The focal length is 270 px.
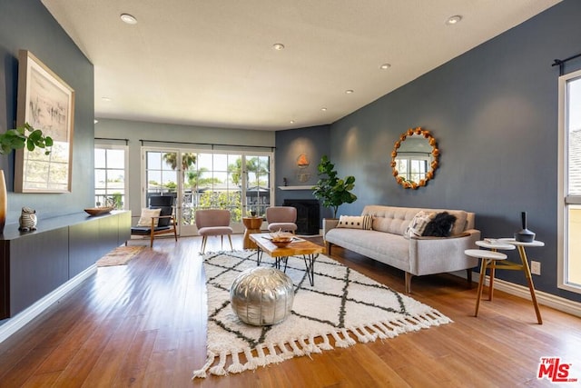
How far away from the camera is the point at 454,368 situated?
158 centimetres

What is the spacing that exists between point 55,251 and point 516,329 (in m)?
3.36

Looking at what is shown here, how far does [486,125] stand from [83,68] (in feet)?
15.6

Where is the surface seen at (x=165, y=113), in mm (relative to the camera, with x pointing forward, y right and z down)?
(5570, -2564, -1659)

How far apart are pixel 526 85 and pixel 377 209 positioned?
7.92 ft

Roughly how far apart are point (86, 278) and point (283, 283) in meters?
2.61

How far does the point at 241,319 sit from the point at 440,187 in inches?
121

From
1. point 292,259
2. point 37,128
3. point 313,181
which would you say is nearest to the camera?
point 37,128

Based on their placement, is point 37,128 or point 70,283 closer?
point 37,128

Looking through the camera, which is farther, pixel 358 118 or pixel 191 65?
pixel 358 118

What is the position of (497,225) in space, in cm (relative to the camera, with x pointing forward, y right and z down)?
(295, 224, 35)

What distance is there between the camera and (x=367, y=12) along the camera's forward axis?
2.51 m

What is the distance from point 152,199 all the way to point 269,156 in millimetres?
2947

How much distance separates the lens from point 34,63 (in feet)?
7.16

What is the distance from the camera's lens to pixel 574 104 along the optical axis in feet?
7.72

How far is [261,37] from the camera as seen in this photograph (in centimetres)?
291

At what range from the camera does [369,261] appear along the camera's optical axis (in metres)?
4.04

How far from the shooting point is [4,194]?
1.72m

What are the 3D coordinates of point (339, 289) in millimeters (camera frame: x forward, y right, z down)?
(2812, 504, 988)

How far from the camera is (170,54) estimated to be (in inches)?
128

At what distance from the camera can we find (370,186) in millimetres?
5152

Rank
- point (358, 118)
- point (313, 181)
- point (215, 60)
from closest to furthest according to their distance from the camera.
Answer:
point (215, 60), point (358, 118), point (313, 181)

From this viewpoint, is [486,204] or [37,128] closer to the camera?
[37,128]
